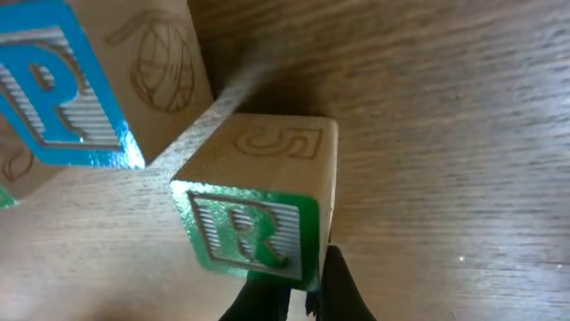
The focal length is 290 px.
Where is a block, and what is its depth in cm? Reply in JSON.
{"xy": [252, 187], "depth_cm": 5.2}
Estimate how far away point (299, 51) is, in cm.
6.7
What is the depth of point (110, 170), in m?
0.111
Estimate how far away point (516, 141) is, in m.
0.066
